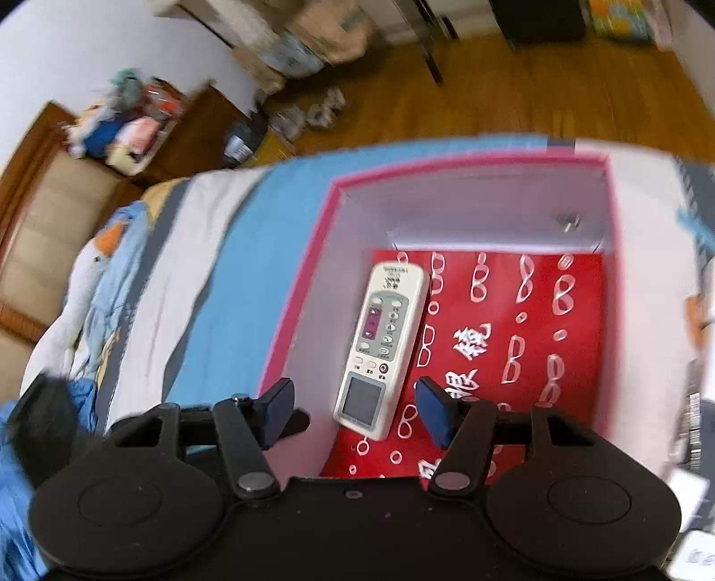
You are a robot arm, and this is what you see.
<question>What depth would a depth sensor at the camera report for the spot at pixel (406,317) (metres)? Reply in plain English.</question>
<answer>As far as I can tell, the spot at pixel (406,317) is 0.262 meters from the camera.</answer>
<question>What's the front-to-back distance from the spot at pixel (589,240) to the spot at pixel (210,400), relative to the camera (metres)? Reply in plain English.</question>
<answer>From the camera, the spot at pixel (210,400) is more distant than the spot at pixel (589,240) by 0.228 meters.</answer>
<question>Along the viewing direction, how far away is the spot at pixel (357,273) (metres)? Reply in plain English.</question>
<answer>In camera coordinates, the spot at pixel (357,273) has a depth of 0.297 meters.</answer>
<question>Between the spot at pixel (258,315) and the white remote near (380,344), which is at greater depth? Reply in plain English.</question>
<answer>Seen from the camera, of the spot at pixel (258,315) and the white remote near (380,344) the further one is the spot at pixel (258,315).</answer>
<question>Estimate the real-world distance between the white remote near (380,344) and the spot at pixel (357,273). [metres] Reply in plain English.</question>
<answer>As the crow flies, the white remote near (380,344) to the spot at pixel (357,273) is 0.069 meters.</answer>
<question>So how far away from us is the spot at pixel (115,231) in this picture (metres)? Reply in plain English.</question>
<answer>The picture puts the spot at pixel (115,231) at a depth of 0.772 meters.</answer>
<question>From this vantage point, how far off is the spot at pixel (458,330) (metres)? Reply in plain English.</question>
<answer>Relative to the camera, the spot at pixel (458,330) sits at a depth of 0.237 meters.</answer>
